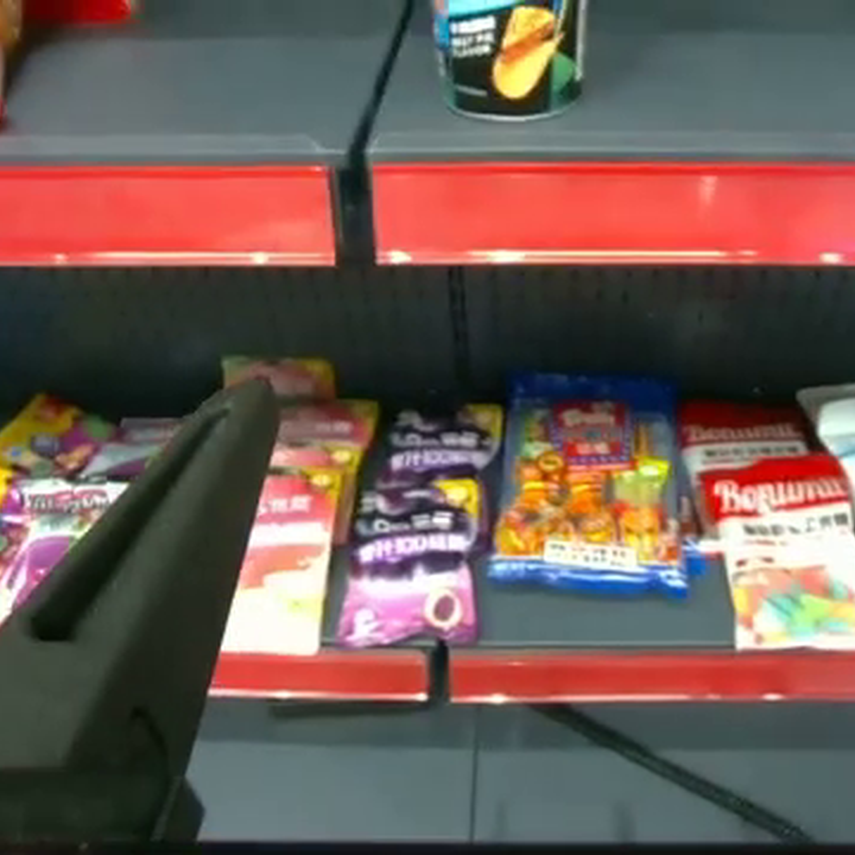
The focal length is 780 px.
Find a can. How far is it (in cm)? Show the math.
Position in the image: (507, 39)
Edge pixels: (440, 59), (583, 59)
Size in pixels = 583 - 440 = 143 px
Physical size ≈ 6.0 cm
Depth = focal length × physical size / size in pixels = 780 × 6.0 / 143 = 32.7 cm
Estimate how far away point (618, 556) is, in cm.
62.6
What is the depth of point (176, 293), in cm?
73.1
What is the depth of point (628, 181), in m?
0.310
